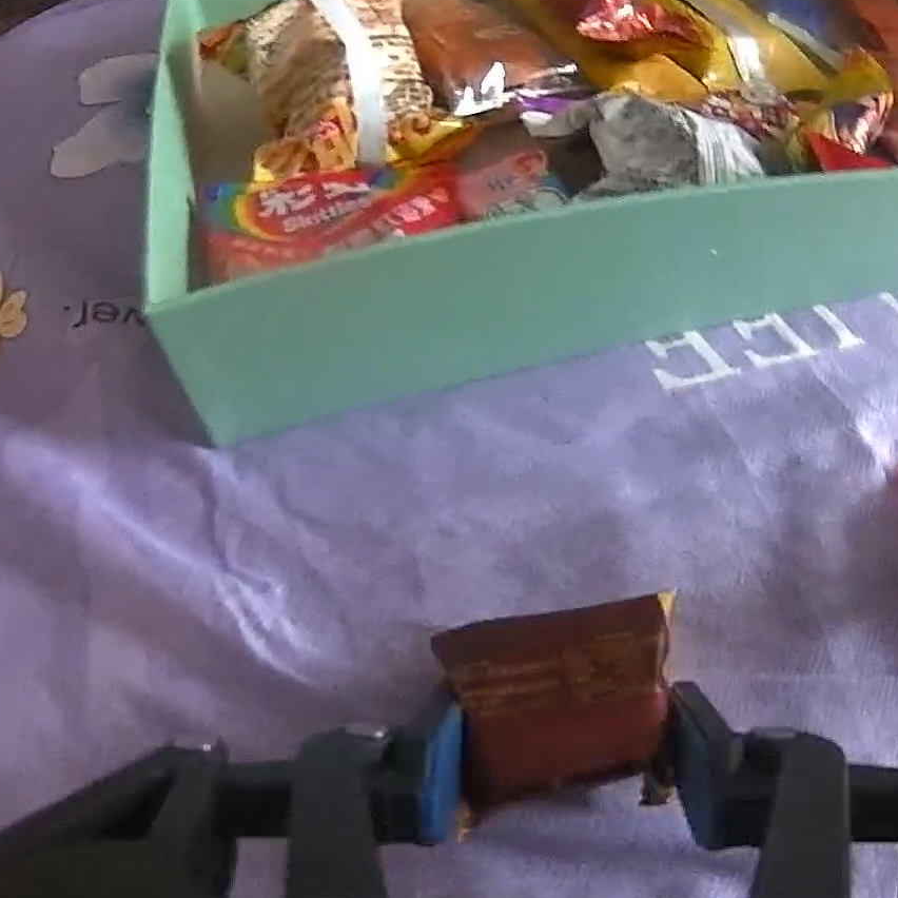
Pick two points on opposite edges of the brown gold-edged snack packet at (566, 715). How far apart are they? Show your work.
Real size ≈ 3.4 cm
Edges: (551, 613), (578, 788)
Apparent size = √((578 - 551)² + (788 - 613)²) = 177 px
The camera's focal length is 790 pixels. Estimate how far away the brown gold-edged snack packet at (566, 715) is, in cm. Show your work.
Depth = focal length × real size / apparent size = 790 × 3.4 / 177 = 15.2 cm
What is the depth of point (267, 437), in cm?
20.5
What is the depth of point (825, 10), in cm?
35.3
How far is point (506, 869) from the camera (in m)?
0.158
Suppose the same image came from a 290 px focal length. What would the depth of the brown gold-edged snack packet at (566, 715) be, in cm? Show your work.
Depth = focal length × real size / apparent size = 290 × 3.4 / 177 = 5.6 cm
